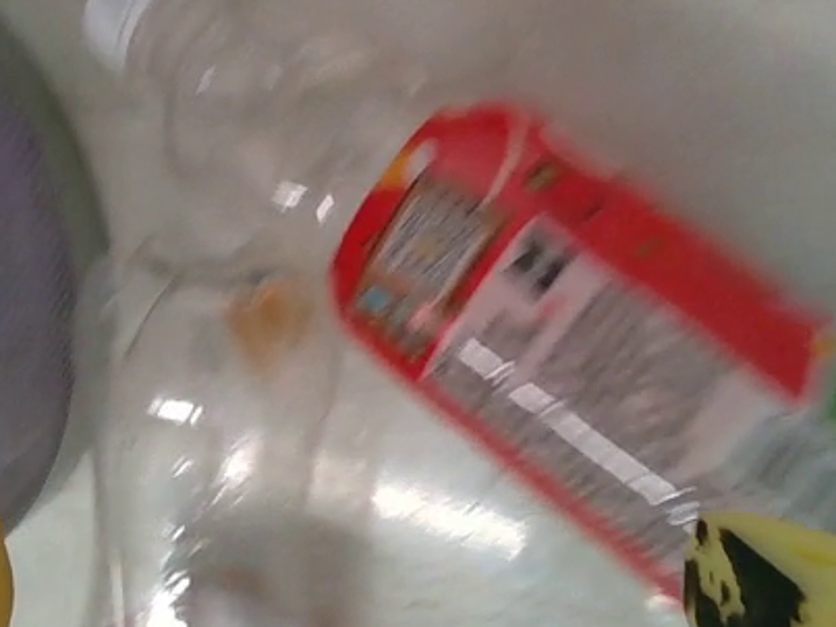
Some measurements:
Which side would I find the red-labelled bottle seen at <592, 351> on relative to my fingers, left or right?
Right
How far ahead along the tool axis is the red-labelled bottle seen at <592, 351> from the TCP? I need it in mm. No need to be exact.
Roughly 47 mm
